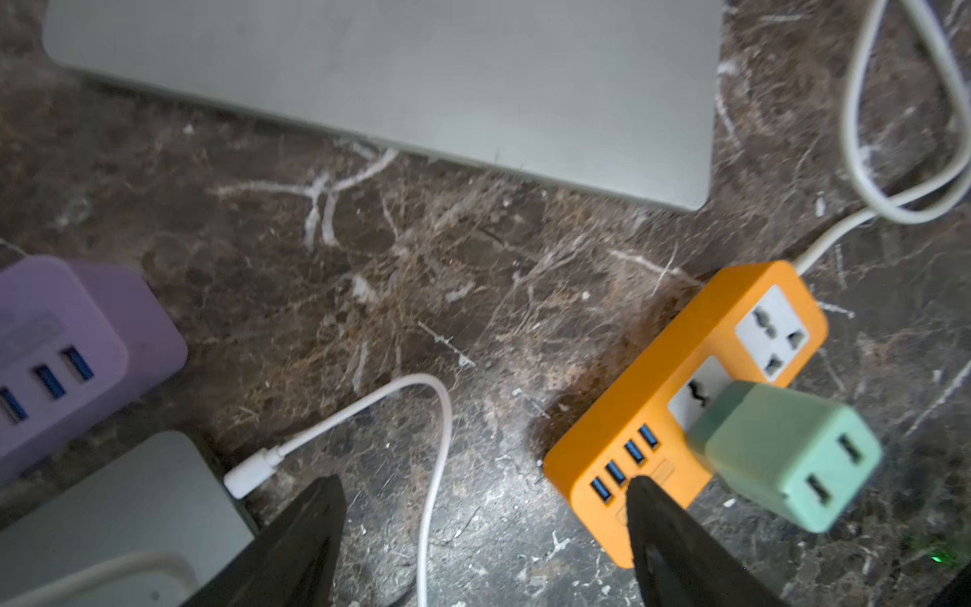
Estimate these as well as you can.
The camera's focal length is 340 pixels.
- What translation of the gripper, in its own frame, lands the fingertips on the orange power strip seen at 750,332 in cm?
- In the end effector's own frame, reaching the orange power strip seen at 750,332 takes a move of 13cm right, 0cm up and 8cm forward.
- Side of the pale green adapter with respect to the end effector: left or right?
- From the hand's current position, the pale green adapter is to the right.
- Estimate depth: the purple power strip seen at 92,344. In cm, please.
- Measured from the camera, the purple power strip seen at 92,344 is 12cm away.
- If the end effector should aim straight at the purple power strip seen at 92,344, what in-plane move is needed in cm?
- You point straight at the purple power strip seen at 92,344 after moving 13cm left and 2cm up.
